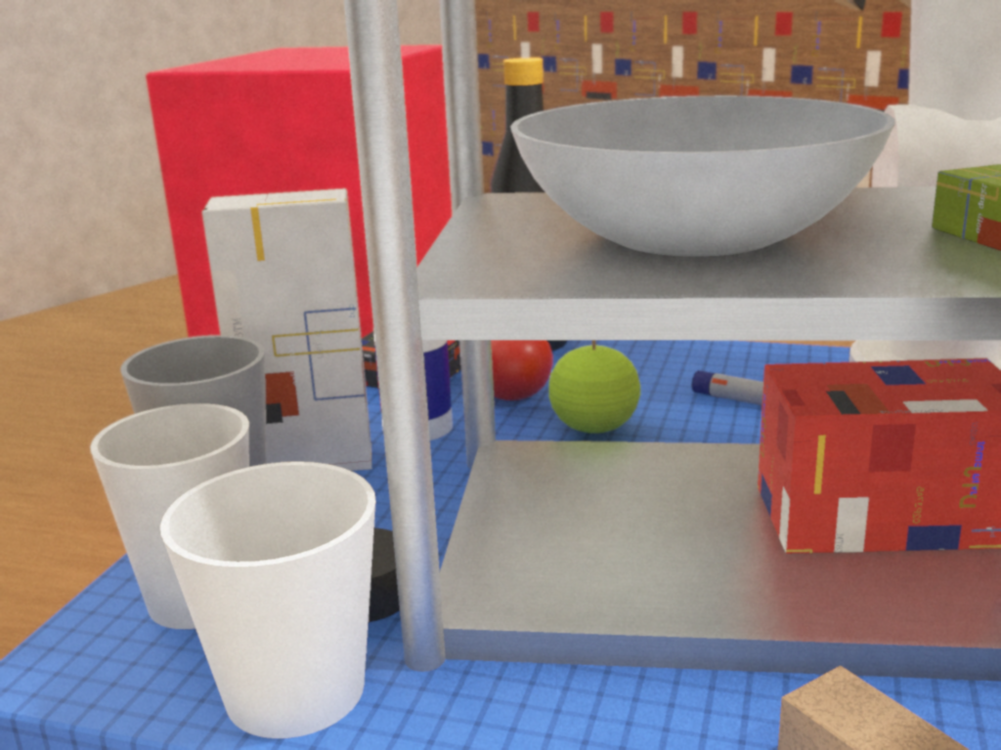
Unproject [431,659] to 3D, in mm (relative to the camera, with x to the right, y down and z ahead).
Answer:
(-32, 131, 477)

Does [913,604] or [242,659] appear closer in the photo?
[242,659]

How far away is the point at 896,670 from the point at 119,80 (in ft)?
12.045

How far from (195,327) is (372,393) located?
1072 millimetres

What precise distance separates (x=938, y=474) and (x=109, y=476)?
15.61 inches

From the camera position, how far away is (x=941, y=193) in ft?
1.574

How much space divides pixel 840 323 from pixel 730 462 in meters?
0.231

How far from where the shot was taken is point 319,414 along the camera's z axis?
654mm

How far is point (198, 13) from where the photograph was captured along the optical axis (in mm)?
3767

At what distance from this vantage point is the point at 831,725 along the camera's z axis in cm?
38.9

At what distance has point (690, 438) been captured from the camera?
0.695 metres

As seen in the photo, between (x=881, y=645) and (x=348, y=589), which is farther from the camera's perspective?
(x=881, y=645)

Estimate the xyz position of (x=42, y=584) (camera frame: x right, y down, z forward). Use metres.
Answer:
(-0.864, 0.396, 1.958)

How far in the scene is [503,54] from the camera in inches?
183.12

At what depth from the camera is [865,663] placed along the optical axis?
46.1cm

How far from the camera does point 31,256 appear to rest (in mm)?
3518

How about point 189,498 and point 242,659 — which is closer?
point 242,659
